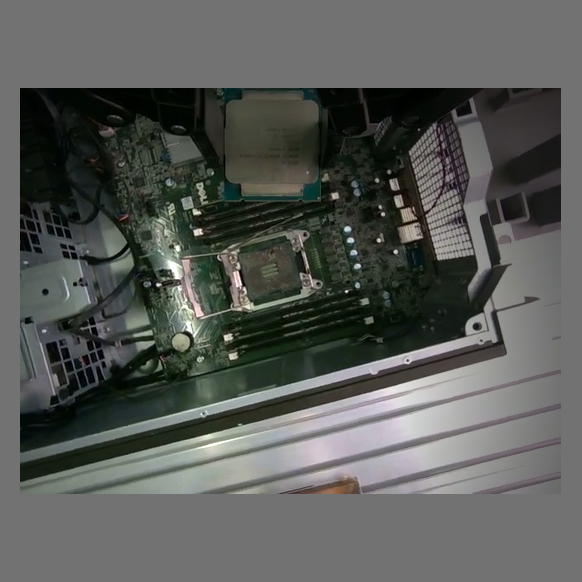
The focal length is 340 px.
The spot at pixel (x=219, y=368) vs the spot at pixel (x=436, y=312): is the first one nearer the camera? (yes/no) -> No.
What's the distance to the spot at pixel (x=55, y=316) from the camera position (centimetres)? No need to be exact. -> Approximately 29 centimeters.
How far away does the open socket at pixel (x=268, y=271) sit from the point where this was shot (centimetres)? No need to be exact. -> Approximately 36 centimeters.
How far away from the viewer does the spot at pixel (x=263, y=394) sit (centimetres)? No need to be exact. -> Approximately 22 centimeters.
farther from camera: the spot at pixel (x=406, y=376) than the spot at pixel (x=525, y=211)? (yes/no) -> No.
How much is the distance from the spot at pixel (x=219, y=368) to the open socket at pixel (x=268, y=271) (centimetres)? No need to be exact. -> Approximately 12 centimeters.
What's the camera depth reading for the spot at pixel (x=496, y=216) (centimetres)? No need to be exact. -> Approximately 35 centimeters.
